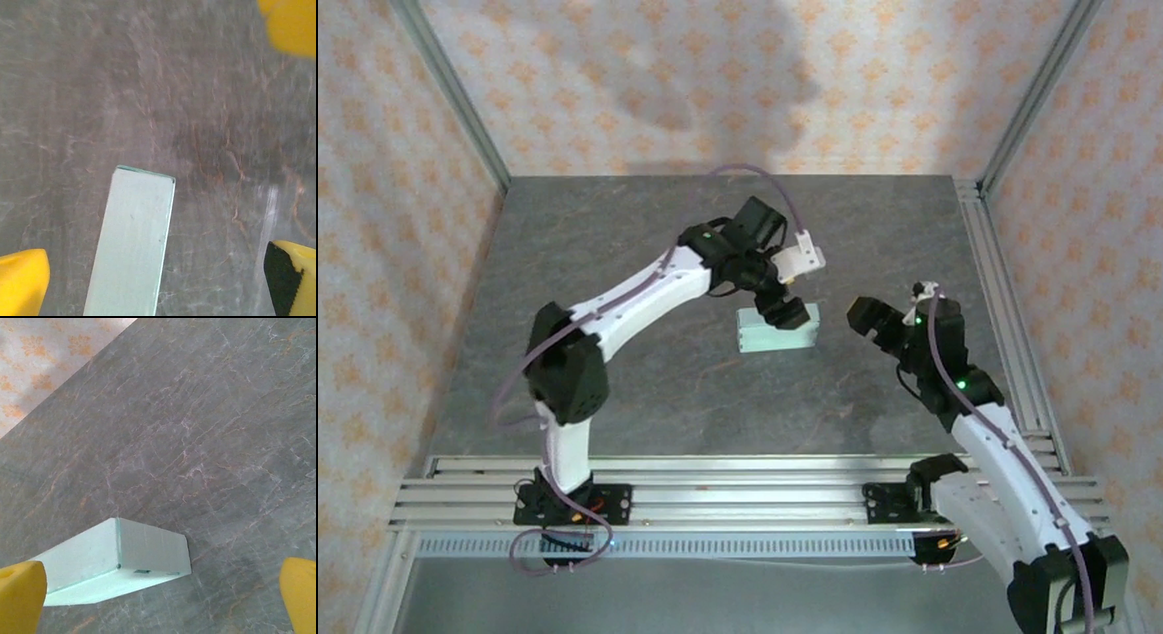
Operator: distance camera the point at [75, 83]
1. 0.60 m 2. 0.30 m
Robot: 2. 0.30 m
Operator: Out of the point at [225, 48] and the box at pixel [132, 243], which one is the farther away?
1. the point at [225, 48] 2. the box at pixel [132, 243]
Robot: 1. the point at [225, 48]
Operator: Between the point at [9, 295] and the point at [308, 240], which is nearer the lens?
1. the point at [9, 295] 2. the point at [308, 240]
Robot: 1. the point at [9, 295]
